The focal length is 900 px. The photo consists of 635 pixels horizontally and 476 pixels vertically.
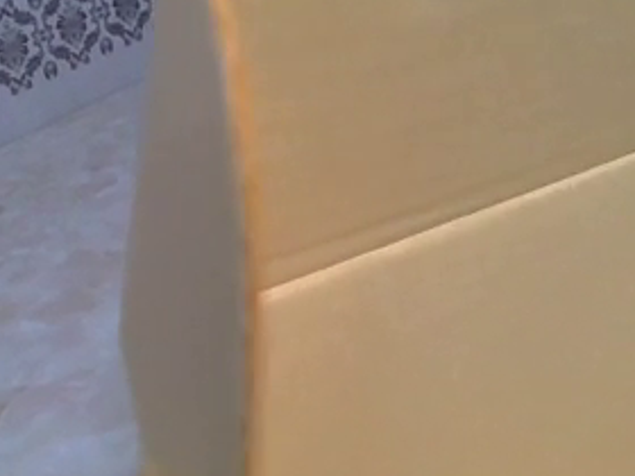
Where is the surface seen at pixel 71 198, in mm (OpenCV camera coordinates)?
(-161, -26, 569)

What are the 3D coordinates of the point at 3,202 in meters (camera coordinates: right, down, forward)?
(-0.209, -0.024, 0.571)

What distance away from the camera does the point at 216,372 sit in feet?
0.223

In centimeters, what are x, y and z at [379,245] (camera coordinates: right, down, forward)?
(0.7, 0.1, 10.8)

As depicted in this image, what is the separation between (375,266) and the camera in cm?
10.9

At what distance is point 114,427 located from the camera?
38.0cm

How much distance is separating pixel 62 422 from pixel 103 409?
1.9cm

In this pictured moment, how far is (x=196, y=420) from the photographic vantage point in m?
0.071

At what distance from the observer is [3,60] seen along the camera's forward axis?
2.082ft

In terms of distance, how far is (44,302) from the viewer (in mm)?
467

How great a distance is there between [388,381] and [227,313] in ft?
0.201

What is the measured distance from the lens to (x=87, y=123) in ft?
2.225

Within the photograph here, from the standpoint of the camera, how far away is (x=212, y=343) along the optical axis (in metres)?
0.068

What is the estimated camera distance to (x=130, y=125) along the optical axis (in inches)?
26.30
